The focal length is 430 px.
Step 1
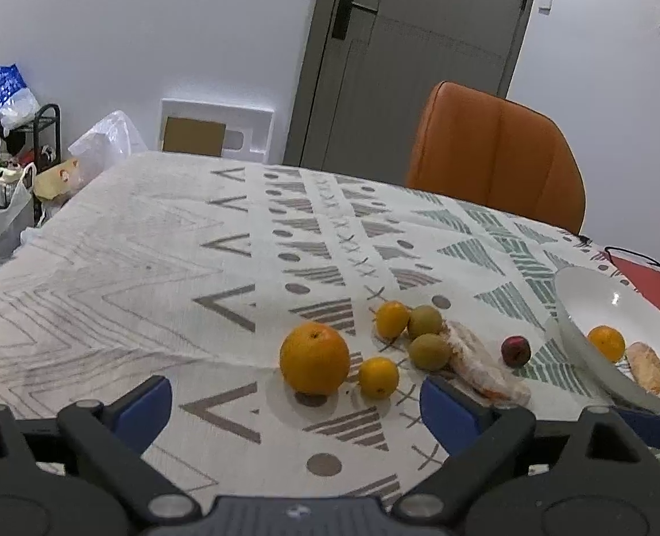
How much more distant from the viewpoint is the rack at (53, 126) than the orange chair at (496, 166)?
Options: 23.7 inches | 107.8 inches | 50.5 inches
23.7 inches
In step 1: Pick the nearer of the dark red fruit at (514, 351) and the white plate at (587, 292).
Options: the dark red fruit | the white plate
the dark red fruit
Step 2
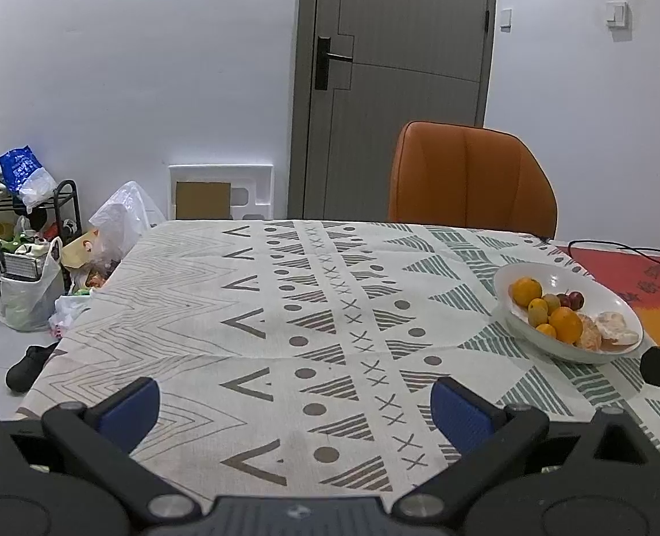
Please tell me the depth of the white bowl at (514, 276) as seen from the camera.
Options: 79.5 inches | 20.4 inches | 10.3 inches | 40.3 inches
20.4 inches
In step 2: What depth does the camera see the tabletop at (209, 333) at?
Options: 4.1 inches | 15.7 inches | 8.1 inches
15.7 inches
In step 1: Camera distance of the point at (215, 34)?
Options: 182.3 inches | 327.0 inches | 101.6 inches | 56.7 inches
56.7 inches
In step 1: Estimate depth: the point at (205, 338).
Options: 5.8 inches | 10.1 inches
10.1 inches
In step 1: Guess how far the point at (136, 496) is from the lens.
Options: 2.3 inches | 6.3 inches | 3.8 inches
2.3 inches
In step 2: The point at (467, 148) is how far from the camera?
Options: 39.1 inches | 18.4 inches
39.1 inches
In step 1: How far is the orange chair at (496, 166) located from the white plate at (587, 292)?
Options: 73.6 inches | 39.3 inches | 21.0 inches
21.0 inches
